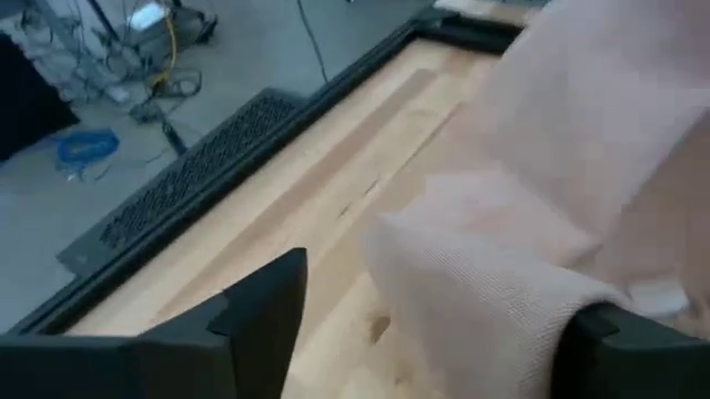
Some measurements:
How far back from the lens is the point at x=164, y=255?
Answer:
~14.1 in
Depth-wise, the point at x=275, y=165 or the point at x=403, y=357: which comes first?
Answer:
the point at x=403, y=357
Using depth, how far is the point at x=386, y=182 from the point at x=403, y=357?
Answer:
~7.3 in
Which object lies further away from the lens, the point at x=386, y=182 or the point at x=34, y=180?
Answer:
the point at x=34, y=180
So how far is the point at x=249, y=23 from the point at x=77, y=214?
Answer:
~74.5 in
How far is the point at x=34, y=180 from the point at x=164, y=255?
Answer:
~79.7 in
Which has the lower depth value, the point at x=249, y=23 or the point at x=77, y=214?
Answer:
the point at x=77, y=214
